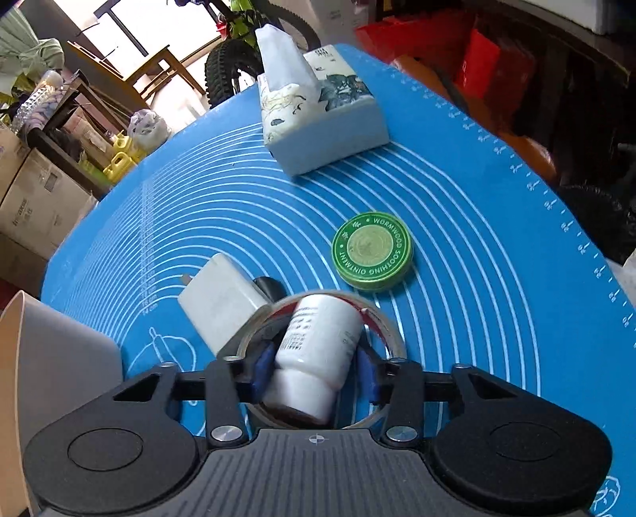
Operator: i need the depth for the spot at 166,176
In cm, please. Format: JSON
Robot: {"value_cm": 33.1}
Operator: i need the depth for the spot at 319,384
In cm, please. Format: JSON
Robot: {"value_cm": 11.9}
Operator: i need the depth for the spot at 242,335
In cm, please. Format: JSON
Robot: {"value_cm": 15.9}
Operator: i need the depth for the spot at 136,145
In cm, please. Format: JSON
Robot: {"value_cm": 127.3}
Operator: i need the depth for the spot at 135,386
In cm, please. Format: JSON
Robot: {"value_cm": 7.3}
